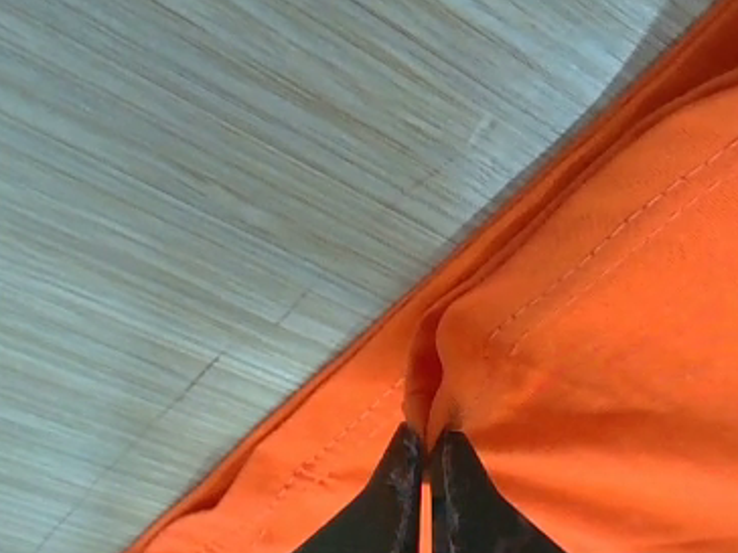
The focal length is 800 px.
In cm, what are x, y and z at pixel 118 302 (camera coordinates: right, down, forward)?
(-4.6, 0.5, 15.4)

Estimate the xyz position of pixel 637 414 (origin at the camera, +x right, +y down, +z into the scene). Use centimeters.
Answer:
(5.7, 2.9, 16.3)

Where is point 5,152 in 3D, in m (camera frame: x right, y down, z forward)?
(-0.058, -0.020, 0.136)

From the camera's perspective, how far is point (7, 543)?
0.201m

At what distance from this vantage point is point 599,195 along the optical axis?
0.134 metres

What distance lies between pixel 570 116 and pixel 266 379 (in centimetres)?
8.0

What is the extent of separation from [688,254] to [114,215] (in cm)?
10.1

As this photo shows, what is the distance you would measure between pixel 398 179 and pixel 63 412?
90mm

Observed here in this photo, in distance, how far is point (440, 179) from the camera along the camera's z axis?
135 millimetres

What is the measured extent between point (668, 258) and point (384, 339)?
5.5 cm

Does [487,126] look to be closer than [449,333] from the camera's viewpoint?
Yes

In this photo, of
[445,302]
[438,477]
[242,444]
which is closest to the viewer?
[438,477]

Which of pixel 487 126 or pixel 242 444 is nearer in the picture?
pixel 487 126

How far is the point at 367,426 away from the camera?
167 millimetres

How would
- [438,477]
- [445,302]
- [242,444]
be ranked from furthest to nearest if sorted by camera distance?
[242,444] > [445,302] > [438,477]

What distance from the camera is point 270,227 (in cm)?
14.3

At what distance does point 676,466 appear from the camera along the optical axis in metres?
0.171

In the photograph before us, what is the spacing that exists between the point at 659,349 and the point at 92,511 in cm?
13.6

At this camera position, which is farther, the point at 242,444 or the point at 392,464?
the point at 242,444

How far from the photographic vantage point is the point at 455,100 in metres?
0.127

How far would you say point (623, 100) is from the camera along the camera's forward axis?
4.93 inches

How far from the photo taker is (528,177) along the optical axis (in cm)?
13.5

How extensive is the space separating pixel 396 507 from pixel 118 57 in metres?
0.078
